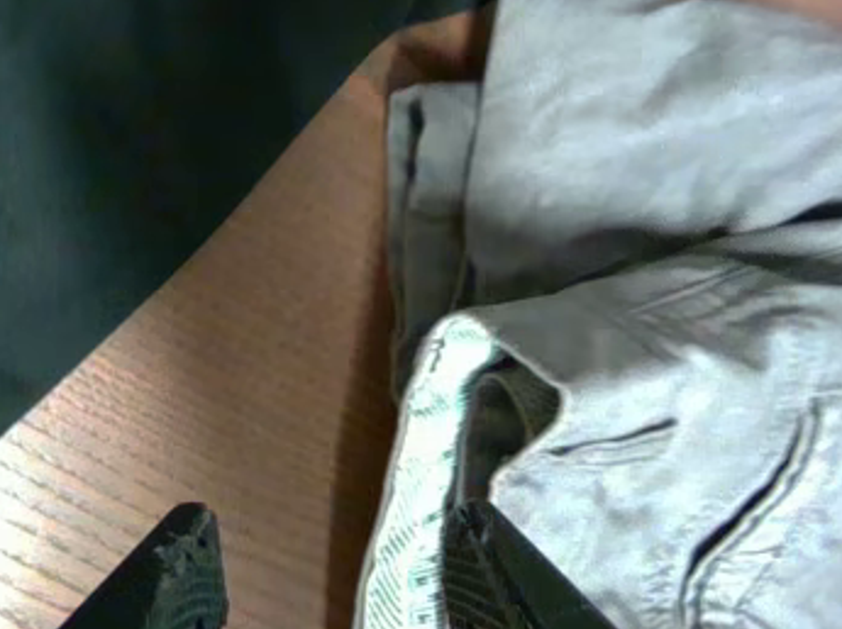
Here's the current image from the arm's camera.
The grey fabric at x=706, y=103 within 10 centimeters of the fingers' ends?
No
